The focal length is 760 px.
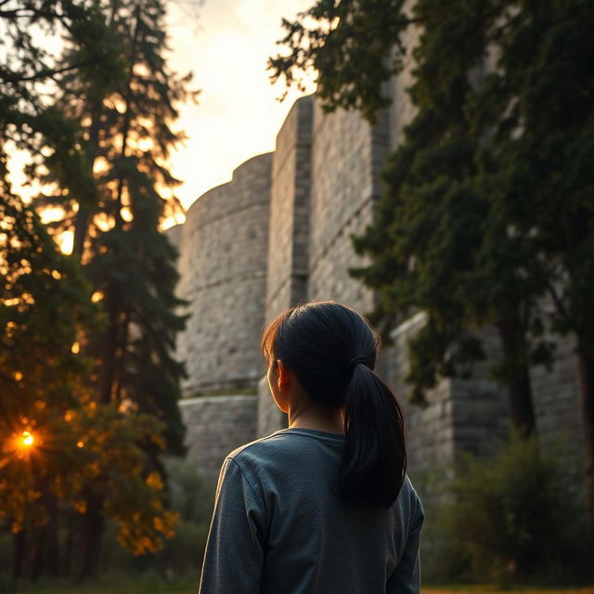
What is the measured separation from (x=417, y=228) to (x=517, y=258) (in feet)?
7.94

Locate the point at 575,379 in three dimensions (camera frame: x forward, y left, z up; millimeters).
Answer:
(12453, -4592, -1352)

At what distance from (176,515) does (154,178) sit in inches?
341

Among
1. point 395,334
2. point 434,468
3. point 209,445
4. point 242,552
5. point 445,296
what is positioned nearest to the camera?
point 242,552

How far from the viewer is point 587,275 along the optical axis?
8.21m

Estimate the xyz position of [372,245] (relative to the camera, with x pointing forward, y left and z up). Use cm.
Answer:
(1284, -128, 87)

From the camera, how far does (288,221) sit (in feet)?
96.4

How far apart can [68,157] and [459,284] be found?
16.2 feet

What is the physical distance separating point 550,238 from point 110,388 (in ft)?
30.2

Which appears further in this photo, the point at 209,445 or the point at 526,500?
the point at 209,445

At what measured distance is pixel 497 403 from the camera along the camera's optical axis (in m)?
14.6

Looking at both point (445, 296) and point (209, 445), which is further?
point (209, 445)

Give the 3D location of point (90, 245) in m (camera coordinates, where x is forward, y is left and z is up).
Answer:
(16.36, 4.47, 1.11)

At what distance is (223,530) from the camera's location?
57.0 inches

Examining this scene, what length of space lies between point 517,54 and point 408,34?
419 inches

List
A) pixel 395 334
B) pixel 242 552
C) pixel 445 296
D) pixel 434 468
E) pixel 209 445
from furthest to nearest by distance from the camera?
pixel 209 445
pixel 395 334
pixel 434 468
pixel 445 296
pixel 242 552

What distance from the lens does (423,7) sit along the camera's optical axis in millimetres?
8383

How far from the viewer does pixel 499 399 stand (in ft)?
47.9

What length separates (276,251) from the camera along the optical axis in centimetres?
3114

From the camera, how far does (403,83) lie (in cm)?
1983

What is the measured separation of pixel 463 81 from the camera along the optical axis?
41.3 ft

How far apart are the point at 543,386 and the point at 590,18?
22.1 feet

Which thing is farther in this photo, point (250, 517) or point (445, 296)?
point (445, 296)
